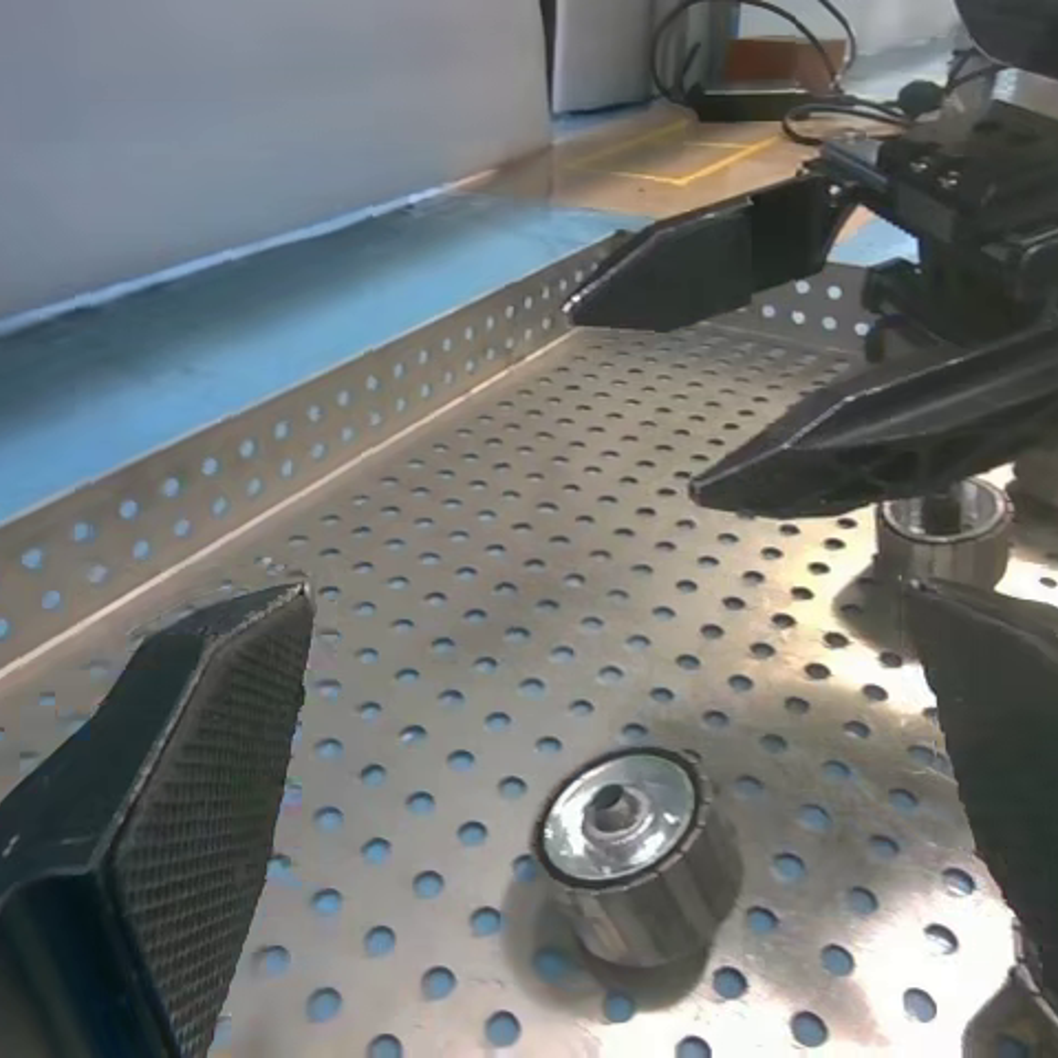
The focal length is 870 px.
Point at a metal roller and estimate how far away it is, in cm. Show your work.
Pixel: (633, 843)
Endpoints: (594, 761), (687, 956)
Size in the image = sqrt((687 - 594)**2 + (956 - 761)**2) = 216 px
Real size ~ 3.9 cm
Distance = focal length * real size / size in the image = 870 * 3.9 / 216 = 15.7 cm
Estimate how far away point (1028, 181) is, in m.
0.17
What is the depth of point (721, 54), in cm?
100.9
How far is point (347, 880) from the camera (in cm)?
17.8
